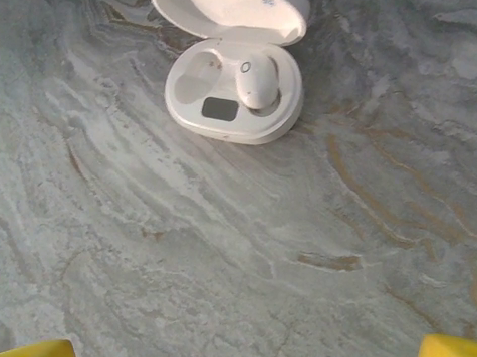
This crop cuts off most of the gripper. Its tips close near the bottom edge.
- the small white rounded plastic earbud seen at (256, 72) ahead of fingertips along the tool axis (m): 0.083
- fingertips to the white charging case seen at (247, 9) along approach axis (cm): 9.2
